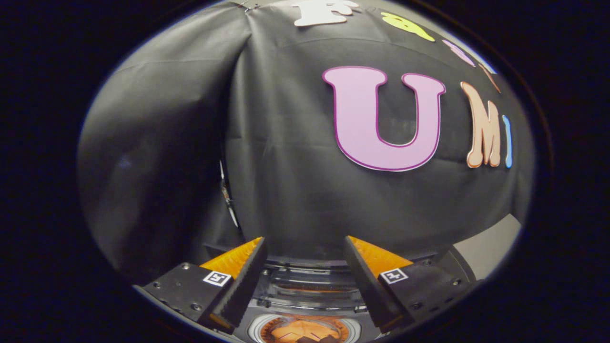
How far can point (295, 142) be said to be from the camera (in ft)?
1.19

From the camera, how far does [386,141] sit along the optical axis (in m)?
0.32

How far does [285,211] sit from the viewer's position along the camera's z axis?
40.5cm

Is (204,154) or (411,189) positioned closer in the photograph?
(204,154)

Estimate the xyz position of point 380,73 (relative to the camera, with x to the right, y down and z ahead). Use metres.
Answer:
(0.173, -0.287, 0.261)

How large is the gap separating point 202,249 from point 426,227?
59.5cm

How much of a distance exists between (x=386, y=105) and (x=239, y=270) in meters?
0.41

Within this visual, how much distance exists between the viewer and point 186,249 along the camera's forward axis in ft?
0.71

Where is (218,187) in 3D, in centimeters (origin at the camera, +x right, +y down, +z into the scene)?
(-21.4, 2.8, 33.0)

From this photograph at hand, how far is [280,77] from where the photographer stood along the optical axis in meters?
0.31

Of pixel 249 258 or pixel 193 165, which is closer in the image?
pixel 249 258

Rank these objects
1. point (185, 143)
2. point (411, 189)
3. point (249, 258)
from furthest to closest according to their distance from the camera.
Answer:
point (411, 189)
point (185, 143)
point (249, 258)

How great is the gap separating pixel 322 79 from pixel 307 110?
10.2 centimetres

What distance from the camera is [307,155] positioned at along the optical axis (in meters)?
0.37

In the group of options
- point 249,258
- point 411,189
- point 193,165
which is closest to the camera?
point 249,258

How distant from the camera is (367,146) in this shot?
33.6 centimetres

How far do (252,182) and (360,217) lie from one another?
0.29 metres

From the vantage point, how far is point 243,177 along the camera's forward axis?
33.9 cm

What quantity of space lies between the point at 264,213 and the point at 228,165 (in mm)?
163

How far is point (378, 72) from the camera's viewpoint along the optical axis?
0.857 feet

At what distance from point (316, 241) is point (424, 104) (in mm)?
517

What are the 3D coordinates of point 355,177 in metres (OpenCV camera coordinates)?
(0.113, -0.001, 0.361)
